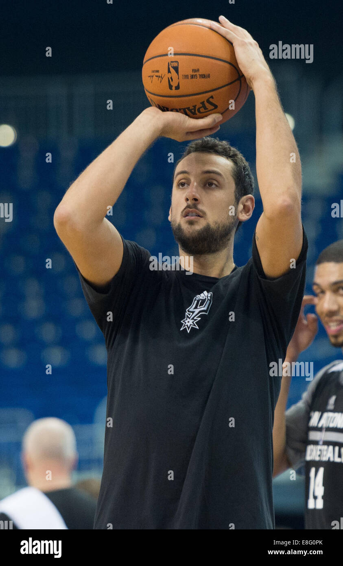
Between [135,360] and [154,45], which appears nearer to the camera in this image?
[135,360]

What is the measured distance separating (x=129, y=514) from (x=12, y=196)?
10546 mm

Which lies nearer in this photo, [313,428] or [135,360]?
[135,360]

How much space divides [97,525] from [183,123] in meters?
1.16

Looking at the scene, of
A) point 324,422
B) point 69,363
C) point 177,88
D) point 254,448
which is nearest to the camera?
point 254,448

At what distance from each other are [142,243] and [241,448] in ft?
32.4

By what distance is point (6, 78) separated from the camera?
13.1m

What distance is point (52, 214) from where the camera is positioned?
43.1 feet

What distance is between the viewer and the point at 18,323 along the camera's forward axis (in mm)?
12562

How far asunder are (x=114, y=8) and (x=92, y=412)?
4456 mm

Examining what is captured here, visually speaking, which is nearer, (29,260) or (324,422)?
(324,422)

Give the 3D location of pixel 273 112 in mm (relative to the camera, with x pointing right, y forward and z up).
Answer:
(270, 3152, 450)

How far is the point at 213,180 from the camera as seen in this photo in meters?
3.52

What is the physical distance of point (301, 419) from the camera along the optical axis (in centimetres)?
587

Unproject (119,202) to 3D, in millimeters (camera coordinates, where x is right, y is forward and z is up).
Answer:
(-565, 13023, 883)

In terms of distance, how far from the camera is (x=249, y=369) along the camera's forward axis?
3.00 metres

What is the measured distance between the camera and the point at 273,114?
3.15m

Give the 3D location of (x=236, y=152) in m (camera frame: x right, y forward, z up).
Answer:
(0.21, 3.80, 0.42)

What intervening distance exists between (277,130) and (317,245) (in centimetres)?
936

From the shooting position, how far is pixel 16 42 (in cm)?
1301

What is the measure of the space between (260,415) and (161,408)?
0.81 feet

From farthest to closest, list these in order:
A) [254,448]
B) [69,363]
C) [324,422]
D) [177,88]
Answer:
[69,363] → [324,422] → [177,88] → [254,448]

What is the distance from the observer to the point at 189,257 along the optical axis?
3479mm
